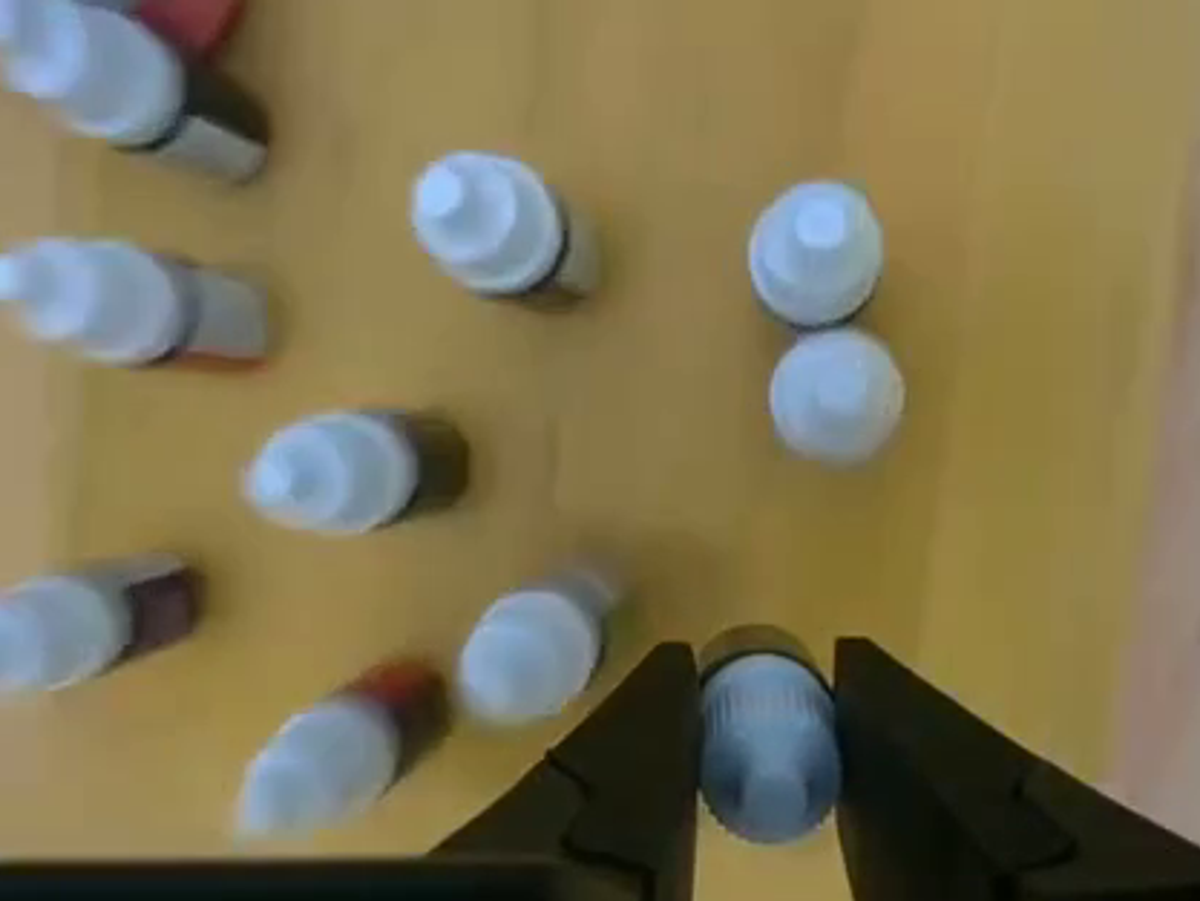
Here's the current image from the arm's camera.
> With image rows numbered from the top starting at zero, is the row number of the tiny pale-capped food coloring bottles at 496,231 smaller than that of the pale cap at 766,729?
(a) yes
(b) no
(a) yes
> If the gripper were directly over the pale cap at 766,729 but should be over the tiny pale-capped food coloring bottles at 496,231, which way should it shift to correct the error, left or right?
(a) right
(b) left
(b) left
